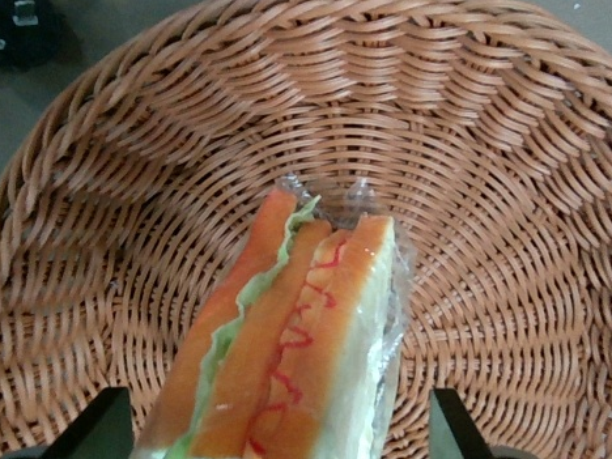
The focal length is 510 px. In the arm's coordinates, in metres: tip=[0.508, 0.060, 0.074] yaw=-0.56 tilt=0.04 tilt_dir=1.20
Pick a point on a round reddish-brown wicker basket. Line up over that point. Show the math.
Round reddish-brown wicker basket: at (555, 177)
Going straight down, the gripper lands at: (284, 398)
Offset right in the picture: about 0.107 m
Offset up in the picture: about 0.070 m
Picture right, in the arm's axes = (cos(yaw), sin(yaw)) = (cos(-0.56), sin(-0.56)) = (0.847, -0.531)
Picture up, in the arm's axes = (-sin(yaw), cos(yaw)) = (0.531, 0.847)
Move = offset right * picture right + offset up * picture up = 0.107 * (0.847, -0.531) + 0.070 * (0.531, 0.847) = (0.128, 0.002) m
Target = tip + move = (0.508, 0.060) + (0.128, 0.002) = (0.636, 0.062) m
Length of the move = sqrt(0.128^2 + 0.002^2) = 0.128 m
Lined up to begin with (within 0.02 m)? 0.128 >= 0.02, so no
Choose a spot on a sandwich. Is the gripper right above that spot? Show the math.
Sandwich: at (280, 366)
Going straight down, the gripper lands at: (284, 398)
Offset right in the picture: about 0.003 m
Offset up in the picture: about 0.024 m
Picture right, in the arm's axes = (cos(yaw), sin(yaw)) = (cos(-0.56), sin(-0.56)) = (0.847, -0.531)
Picture up, in the arm's axes = (-sin(yaw), cos(yaw)) = (0.531, 0.847)
Move = offset right * picture right + offset up * picture up = 0.003 * (0.847, -0.531) + 0.024 * (0.531, 0.847) = (0.015, 0.019) m
Target = tip + move = (0.508, 0.060) + (0.015, 0.019) = (0.523, 0.079) m
Length of the move = sqrt(0.015^2 + 0.019^2) = 0.024 m
Lined up (within 0.02 m)? 0.024 >= 0.02, so no
